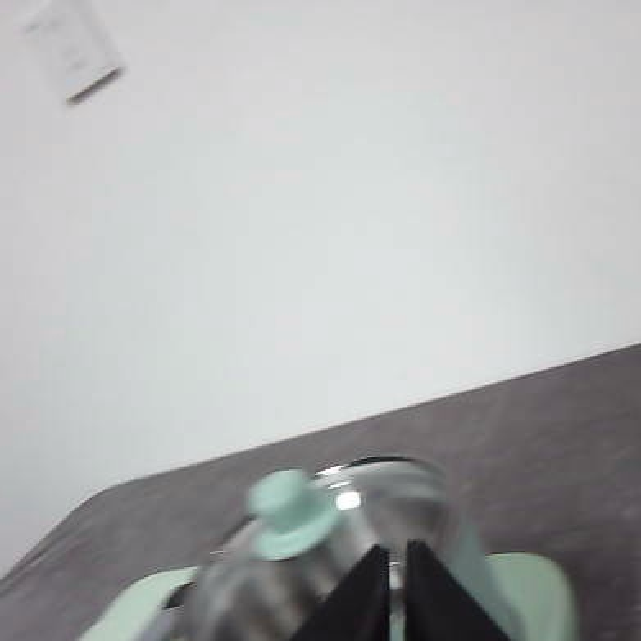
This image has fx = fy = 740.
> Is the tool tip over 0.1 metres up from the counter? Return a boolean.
true
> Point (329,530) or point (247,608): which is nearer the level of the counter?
point (247,608)
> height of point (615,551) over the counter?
0.000 metres
